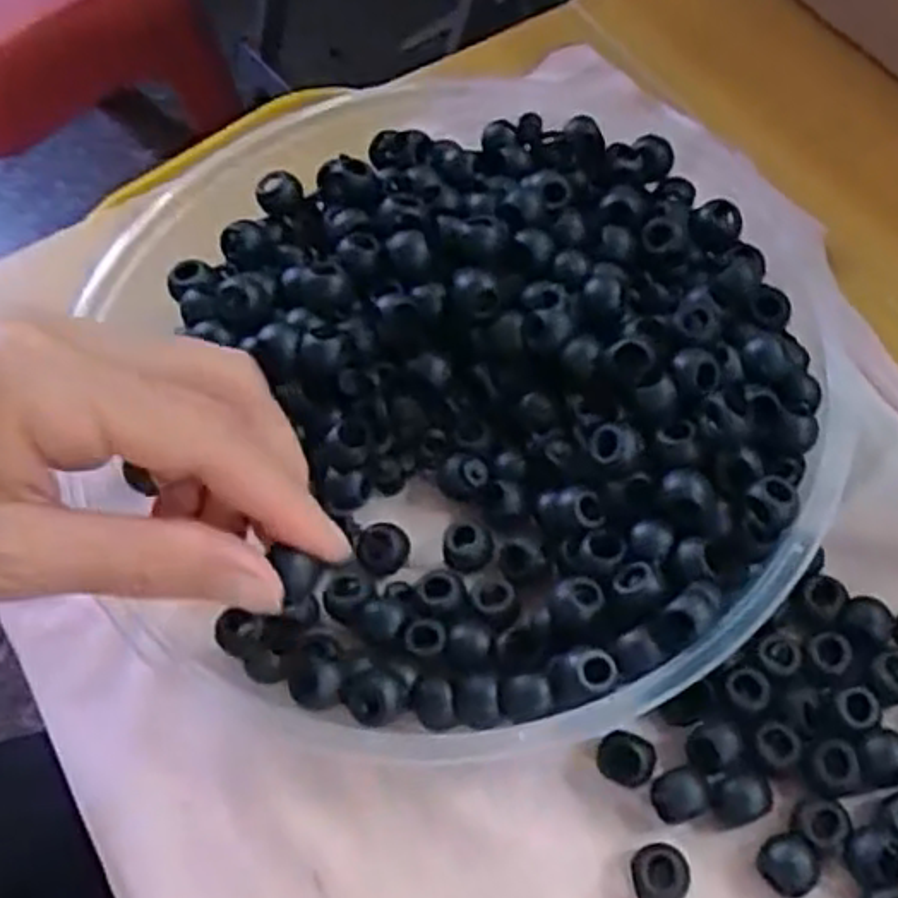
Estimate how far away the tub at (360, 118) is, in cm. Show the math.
Edges: (67, 496), (847, 491)
Real size ≈ 24.3 cm
Size in the image = √((847 − 67)² + (496 − 491)²) = 780 px
Focal length ≈ 1020 px
Depth = focal length × real size / size in the image = 1020 × 24.3 / 780 = 31.8 cm
